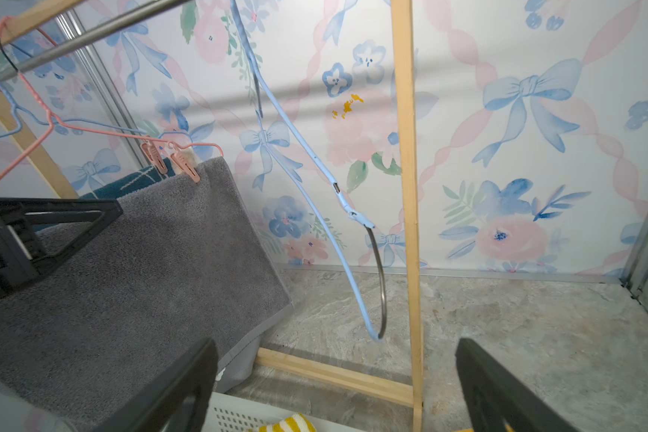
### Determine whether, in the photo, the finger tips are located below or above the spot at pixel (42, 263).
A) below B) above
A

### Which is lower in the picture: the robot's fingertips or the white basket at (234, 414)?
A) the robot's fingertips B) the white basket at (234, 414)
B

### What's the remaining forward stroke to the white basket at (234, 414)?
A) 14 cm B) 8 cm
A

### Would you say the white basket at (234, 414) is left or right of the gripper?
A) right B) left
B

